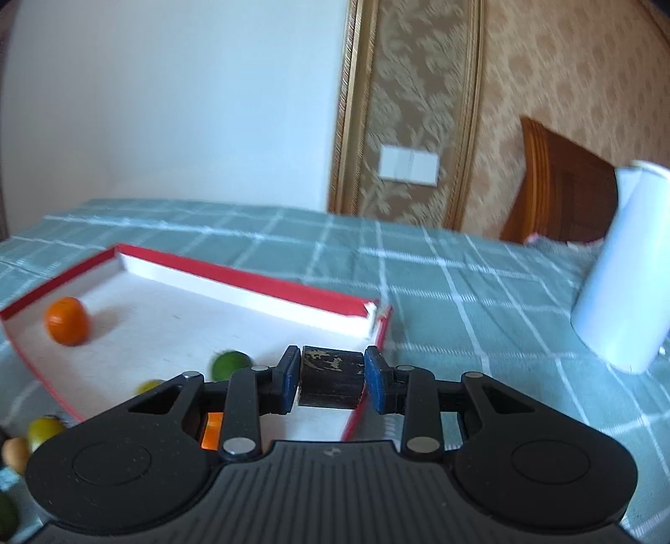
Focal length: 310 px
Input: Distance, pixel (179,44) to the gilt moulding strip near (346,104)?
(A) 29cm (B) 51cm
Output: B
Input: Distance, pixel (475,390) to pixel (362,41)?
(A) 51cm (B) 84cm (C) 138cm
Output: B
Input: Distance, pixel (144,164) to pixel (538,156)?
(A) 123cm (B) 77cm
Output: A
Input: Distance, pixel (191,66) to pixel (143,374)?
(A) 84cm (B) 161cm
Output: A
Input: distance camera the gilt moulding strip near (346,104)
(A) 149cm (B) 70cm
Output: B
